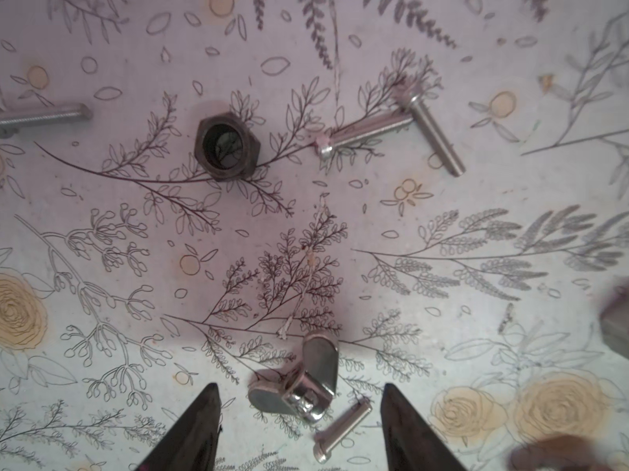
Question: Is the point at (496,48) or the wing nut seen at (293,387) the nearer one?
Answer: When the point at (496,48) and the wing nut seen at (293,387) are compared by distance to the camera, the closer is the point at (496,48).

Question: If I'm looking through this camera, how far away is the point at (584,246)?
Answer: As far as I can tell, the point at (584,246) is 10.8 centimeters from the camera.

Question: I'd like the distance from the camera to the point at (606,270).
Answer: The z-distance from the camera to the point at (606,270) is 10.9 centimeters.

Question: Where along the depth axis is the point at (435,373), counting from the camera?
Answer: The distance from the camera to the point at (435,373) is 12.0 centimeters.

